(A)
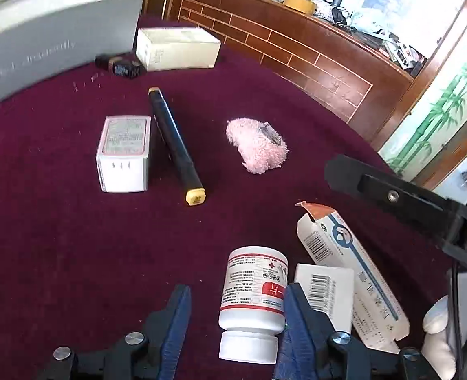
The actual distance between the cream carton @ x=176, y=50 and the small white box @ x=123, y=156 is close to 21 centimetres.
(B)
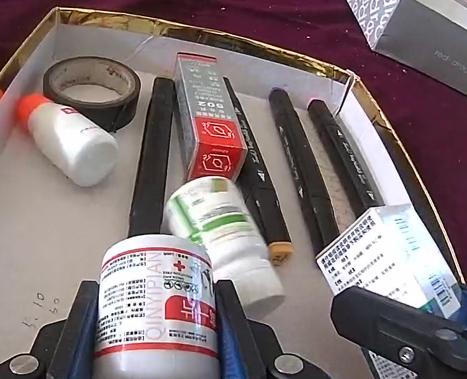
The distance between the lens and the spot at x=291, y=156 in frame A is 25 centimetres.
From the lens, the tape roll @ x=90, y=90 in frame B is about 21 centimetres away.
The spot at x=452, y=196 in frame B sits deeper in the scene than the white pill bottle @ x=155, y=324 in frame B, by 20 centimetres.
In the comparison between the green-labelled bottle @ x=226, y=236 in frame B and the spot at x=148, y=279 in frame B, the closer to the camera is the spot at x=148, y=279 in frame B.
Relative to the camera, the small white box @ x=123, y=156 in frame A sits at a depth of 15 centimetres.
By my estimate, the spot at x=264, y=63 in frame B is 26 centimetres from the camera.
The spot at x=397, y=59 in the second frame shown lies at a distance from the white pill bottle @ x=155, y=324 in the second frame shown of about 51 centimetres.
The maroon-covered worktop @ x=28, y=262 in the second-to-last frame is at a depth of 12 centimetres.
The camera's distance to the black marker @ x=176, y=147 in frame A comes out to 19 centimetres.
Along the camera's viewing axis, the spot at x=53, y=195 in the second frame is 16 centimetres out.
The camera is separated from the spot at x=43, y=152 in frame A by 17 centimetres.
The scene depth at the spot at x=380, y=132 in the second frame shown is 24 centimetres.
